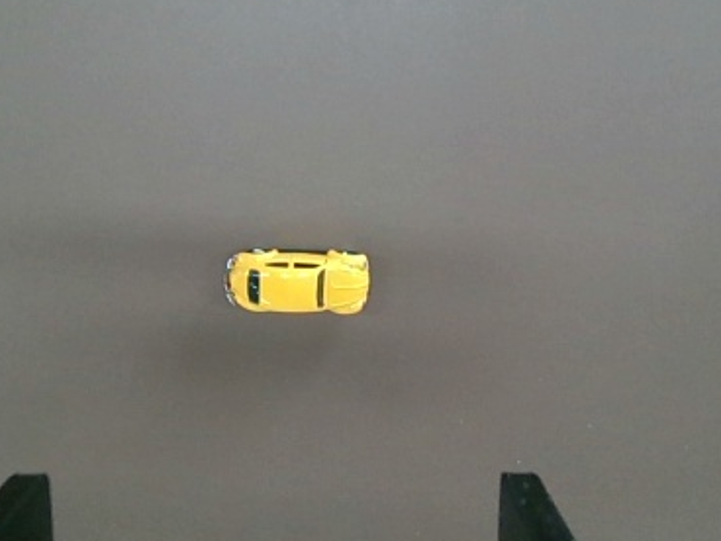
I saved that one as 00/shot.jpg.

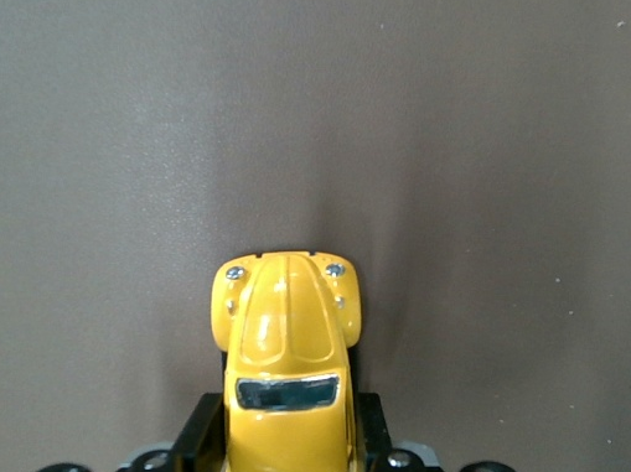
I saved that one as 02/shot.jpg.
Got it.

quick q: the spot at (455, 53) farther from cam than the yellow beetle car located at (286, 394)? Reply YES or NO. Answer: YES
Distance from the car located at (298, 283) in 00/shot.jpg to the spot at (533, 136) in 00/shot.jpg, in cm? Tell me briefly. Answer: About 21.1 cm.
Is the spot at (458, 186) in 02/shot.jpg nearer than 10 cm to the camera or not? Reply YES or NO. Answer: NO
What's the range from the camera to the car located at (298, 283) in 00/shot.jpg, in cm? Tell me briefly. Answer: 56.3 cm, roughly.
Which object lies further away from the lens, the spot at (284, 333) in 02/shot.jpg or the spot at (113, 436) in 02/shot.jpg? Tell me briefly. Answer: The spot at (113, 436) in 02/shot.jpg sits farther back.
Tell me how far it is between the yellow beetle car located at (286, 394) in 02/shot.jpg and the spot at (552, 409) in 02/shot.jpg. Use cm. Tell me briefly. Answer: Best guess: 10.5 cm.
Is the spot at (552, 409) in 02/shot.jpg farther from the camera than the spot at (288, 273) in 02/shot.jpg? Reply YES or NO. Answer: YES
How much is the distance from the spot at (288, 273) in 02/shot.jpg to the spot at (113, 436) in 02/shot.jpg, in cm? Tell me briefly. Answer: About 9.2 cm apart.
